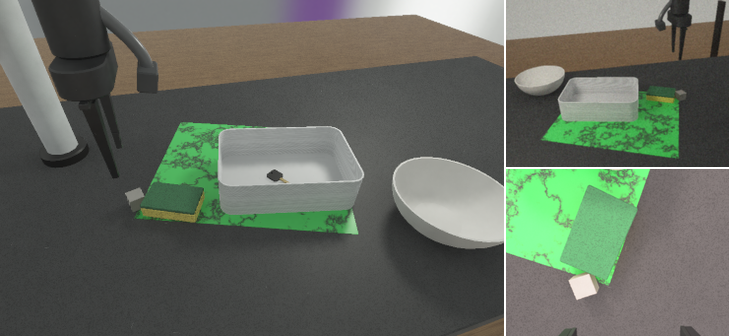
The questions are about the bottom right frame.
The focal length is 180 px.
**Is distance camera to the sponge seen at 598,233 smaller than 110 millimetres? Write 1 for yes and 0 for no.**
0

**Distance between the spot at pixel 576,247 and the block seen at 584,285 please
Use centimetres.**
It's about 4.7 centimetres.

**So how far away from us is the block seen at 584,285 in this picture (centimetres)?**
Around 21.7 centimetres.

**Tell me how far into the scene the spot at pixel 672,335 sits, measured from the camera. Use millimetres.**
The depth is 250 millimetres.

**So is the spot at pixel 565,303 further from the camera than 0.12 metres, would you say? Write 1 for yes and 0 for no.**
1

